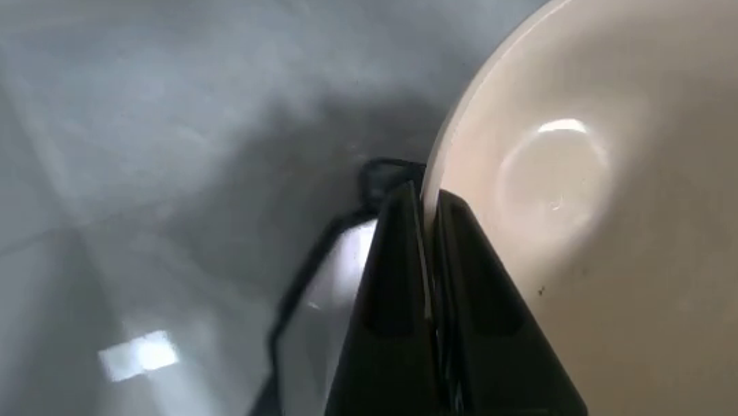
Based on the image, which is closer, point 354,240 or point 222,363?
point 354,240

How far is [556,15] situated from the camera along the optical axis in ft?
0.344

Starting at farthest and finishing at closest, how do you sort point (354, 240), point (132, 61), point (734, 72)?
point (132, 61) > point (354, 240) > point (734, 72)

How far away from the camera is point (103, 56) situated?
58.3 centimetres

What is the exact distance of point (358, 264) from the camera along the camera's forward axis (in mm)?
461

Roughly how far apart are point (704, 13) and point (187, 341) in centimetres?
75.6

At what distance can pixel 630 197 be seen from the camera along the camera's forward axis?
160mm

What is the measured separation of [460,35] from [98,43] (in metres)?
0.476

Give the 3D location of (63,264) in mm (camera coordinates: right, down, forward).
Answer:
(-386, 72, 578)

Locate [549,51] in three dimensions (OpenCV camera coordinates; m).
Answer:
(0.051, -0.044, 0.123)

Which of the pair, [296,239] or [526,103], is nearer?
[526,103]

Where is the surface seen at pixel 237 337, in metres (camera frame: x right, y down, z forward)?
(-0.212, 0.210, 0.728)

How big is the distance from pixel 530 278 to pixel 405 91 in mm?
523

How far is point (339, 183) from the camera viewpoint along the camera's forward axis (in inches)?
26.48

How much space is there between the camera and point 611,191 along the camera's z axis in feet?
0.529

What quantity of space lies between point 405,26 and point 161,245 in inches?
18.42

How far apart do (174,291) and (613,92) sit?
2.219 ft

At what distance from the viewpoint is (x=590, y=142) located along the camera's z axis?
6.20 inches

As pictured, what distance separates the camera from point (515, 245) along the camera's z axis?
0.531ft

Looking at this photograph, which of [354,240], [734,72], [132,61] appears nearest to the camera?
[734,72]

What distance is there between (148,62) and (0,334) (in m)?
0.352

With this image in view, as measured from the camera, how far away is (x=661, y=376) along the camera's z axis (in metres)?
0.143

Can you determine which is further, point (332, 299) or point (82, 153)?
point (82, 153)
